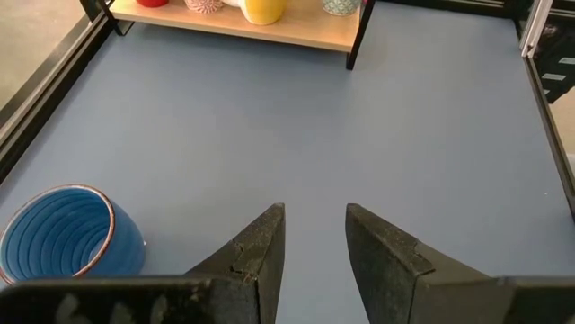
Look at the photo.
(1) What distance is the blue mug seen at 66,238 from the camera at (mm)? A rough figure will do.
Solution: 285
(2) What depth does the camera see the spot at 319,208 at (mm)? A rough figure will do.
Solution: 358
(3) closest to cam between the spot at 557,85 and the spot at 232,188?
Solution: spot at 232,188
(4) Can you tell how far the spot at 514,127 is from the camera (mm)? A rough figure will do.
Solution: 432
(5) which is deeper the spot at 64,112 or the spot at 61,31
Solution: spot at 61,31
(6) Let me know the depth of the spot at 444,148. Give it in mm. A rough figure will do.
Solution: 408
